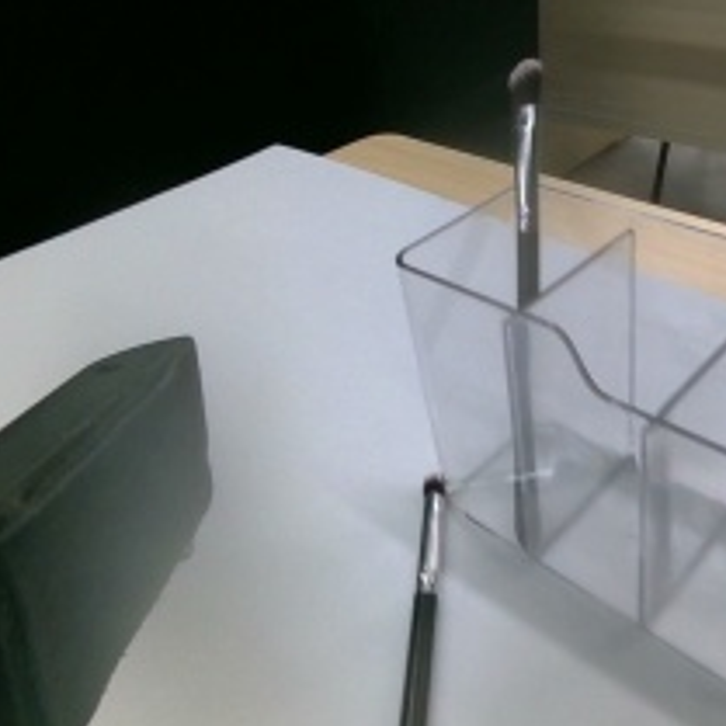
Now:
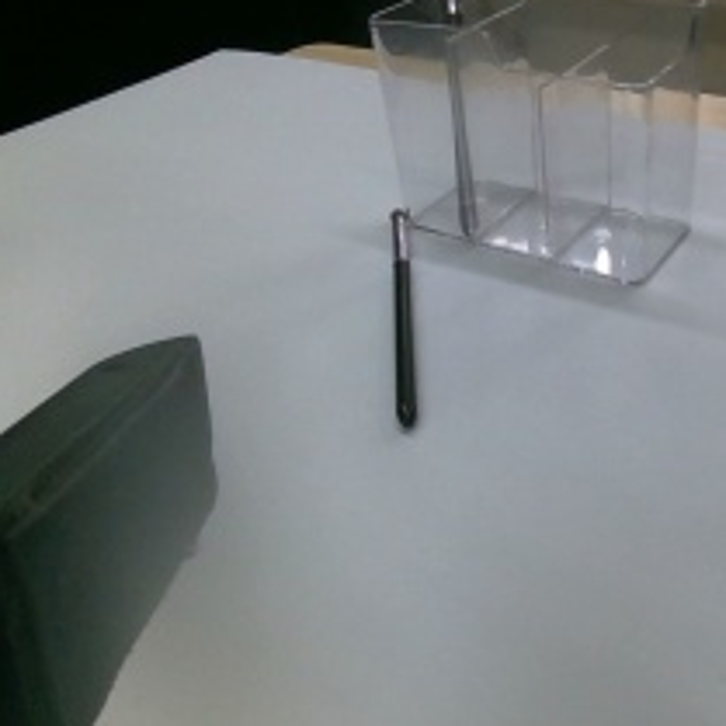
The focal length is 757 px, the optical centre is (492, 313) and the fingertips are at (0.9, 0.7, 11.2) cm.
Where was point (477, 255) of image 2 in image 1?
[536, 583]
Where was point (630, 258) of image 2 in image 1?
out of view
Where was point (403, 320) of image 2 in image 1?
[410, 721]
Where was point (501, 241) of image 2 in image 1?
[572, 564]
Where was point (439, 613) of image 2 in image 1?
out of view
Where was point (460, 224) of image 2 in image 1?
[514, 520]
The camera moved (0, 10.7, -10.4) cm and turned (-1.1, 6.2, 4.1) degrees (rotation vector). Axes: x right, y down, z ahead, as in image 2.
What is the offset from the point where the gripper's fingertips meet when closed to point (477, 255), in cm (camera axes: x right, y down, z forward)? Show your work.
Same point in image 1: (536, 583)
Lens distortion: small
Without the rotation = (536, 583) rotated by (1.1, -6.2, -4.1) degrees = (473, 565)
Parallax in y = 565 − 255 = 310 px
Pixels from centre = 565 − 313 = 252 px
Depth = (focal length × move down − pixels from centre × move ahead) / parallax = (757 × 10.7 − 252 × (-10.4)) / 310 = (8099.9 − (-2620.8)) / 310 = 10720.7 / 310 = 34.6 cm
Right of the camera = (x − centre x) × depth / focal length = (477 − 492) × 34.6 / 757 = -0.7 cm
Down from the camera = (y − centre y) × depth / focal length = (255 − 313) × 34.6 / 757 = -2.7 cm
From the fingertips = (right, down, depth) − fingertips = (-0.7, -2.7, 34.6) − (0.9, 0.7, 11.2) = (-1.6, -3.4, 23.4) cm
Between the fingers? no
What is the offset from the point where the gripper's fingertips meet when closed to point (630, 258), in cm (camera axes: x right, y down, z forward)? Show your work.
Same point in image 1: out of view, so can't triangulate
Depth ≈ 30.5 cm
Right of the camera = (x − centre x) × depth / focal length = (630 − 492) × 30.5 / 757 = 5.6 cm
Down from the camera = (y − centre y) × depth / focal length = (258 − 313) × 30.5 / 757 = -2.2 cm
From the fingertips = (right, down, depth) − fingertips = (5.6, -2.2, 30.5) − (0.9, 0.7, 11.2) = (4.7, -2.9, 19.3) cm
Between the fingers? no
